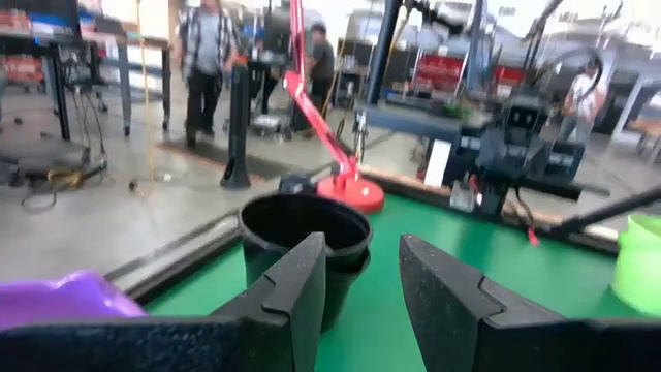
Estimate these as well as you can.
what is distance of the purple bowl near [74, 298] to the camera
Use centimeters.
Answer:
18.5 centimeters
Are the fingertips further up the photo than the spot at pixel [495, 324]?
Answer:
yes
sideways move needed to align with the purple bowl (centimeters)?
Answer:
left by 15.5 centimeters
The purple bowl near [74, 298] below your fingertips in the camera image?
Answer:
yes
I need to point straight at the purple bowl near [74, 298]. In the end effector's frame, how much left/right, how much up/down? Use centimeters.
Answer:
left by 15.5 centimeters, down by 6.5 centimeters
